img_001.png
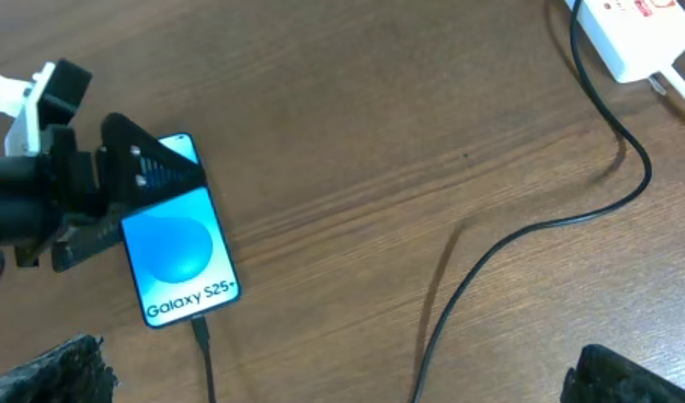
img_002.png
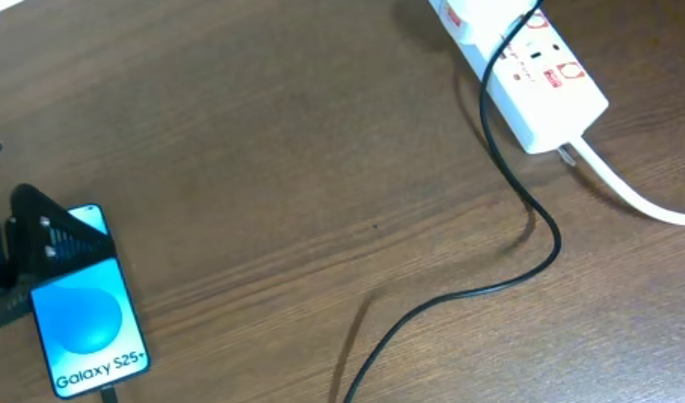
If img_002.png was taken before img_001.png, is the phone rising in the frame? yes
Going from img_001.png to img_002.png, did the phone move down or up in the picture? down
